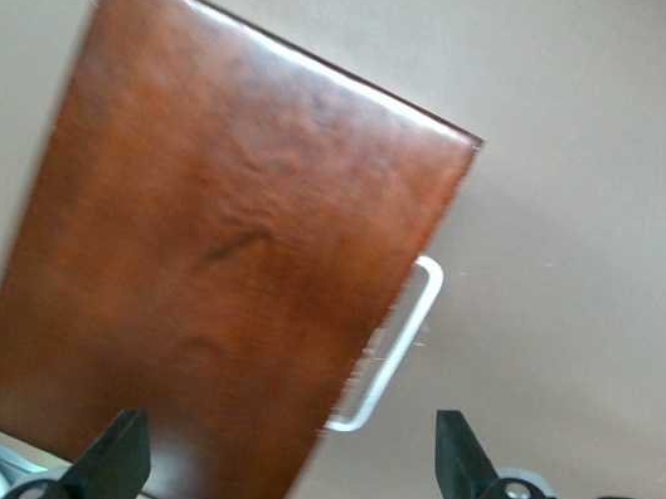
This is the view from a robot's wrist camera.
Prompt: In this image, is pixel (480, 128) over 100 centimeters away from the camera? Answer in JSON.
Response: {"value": false}

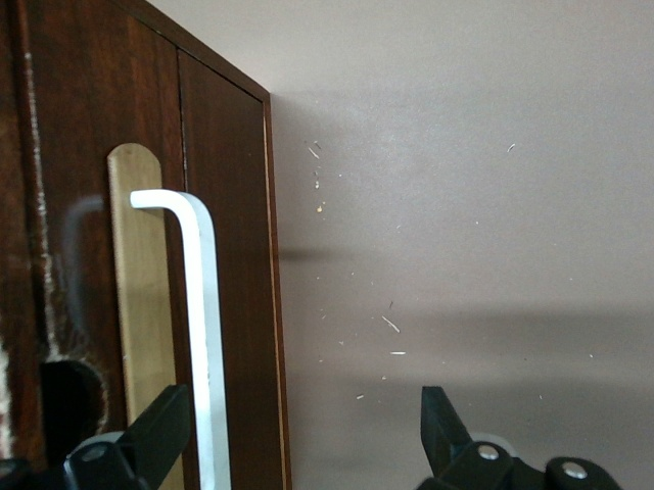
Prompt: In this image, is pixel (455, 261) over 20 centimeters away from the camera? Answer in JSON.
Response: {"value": true}

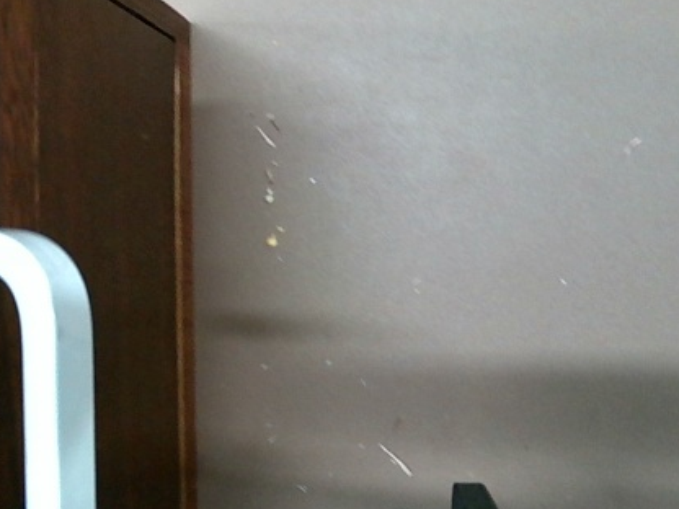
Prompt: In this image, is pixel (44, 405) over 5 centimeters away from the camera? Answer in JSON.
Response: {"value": true}

